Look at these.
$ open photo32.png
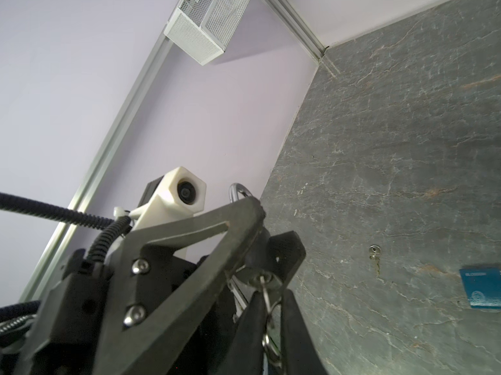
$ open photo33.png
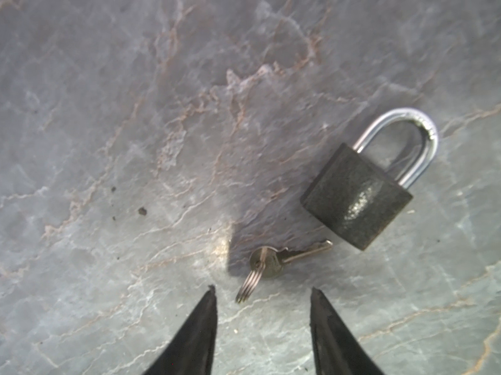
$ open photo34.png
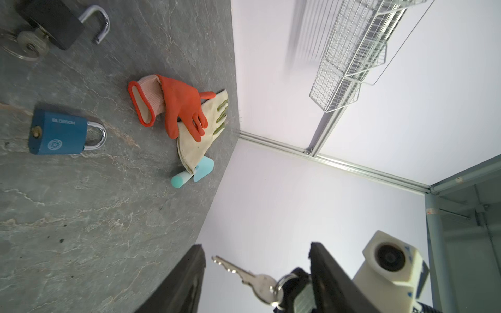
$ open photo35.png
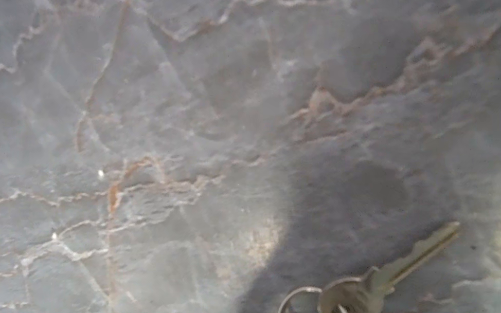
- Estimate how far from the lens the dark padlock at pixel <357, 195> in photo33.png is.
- 7.6 cm
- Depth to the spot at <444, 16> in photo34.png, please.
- 36.6 cm
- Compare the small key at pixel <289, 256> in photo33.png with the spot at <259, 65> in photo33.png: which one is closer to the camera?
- the spot at <259, 65> in photo33.png
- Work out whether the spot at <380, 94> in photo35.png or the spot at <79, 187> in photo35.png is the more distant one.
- the spot at <79, 187> in photo35.png
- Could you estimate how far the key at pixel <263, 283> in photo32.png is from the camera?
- 10.6 cm
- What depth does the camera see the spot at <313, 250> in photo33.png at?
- 9.8 cm
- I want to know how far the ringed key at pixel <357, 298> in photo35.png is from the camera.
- 8.6 cm
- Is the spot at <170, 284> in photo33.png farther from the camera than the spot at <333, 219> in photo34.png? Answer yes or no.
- no
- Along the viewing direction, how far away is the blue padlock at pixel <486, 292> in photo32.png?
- 21.1 cm
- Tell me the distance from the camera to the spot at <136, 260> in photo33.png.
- 11.9 cm
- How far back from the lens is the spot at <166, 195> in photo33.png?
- 10.4 cm
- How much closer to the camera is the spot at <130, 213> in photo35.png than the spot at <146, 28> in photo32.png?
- 39.9 cm
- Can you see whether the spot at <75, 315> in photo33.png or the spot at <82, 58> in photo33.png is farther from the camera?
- the spot at <75, 315> in photo33.png
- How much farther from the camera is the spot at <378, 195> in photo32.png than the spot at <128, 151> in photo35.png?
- 25.3 cm
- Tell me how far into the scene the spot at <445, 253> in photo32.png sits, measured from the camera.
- 26.0 cm
